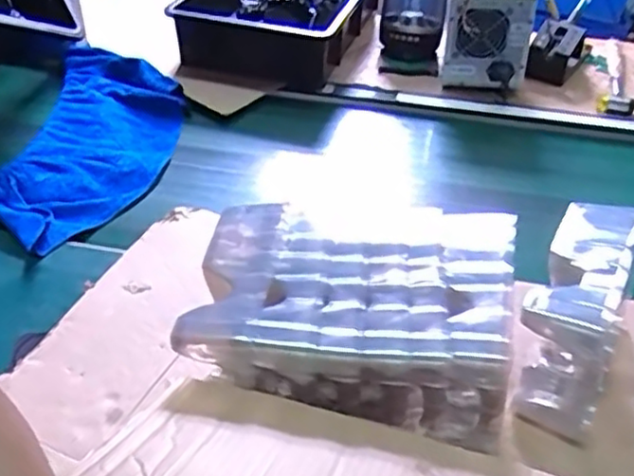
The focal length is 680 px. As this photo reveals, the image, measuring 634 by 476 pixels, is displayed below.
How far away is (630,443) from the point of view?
0.578 meters

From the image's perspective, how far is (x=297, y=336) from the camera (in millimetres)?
506

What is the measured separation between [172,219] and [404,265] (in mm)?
334

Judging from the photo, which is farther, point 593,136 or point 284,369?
point 593,136

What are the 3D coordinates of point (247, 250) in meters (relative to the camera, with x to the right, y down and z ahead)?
(-0.059, 0.011, 0.584)

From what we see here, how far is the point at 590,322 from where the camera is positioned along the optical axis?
1.682 feet

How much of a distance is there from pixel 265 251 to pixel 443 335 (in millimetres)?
170

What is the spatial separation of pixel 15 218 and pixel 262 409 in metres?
0.419

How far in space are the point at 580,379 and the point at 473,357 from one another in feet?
0.430

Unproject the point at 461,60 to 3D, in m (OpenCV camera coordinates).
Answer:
(0.208, -0.255, 0.971)

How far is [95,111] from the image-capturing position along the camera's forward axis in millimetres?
924

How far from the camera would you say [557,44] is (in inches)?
38.83

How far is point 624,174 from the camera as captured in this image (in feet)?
2.908

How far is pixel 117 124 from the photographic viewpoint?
917 millimetres

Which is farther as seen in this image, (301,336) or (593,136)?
(593,136)

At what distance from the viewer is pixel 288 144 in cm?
90.7

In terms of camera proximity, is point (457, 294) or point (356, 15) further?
point (356, 15)

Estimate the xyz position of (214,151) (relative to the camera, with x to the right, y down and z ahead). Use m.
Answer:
(-0.137, -0.116, 0.910)

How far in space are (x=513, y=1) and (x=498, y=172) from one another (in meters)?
0.226

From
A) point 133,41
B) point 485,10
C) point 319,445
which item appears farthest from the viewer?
point 133,41

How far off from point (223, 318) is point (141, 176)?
0.386 metres

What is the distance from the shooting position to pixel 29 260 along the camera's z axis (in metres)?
0.730

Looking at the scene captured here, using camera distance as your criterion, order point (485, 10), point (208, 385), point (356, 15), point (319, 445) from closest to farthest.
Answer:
point (319, 445), point (208, 385), point (485, 10), point (356, 15)
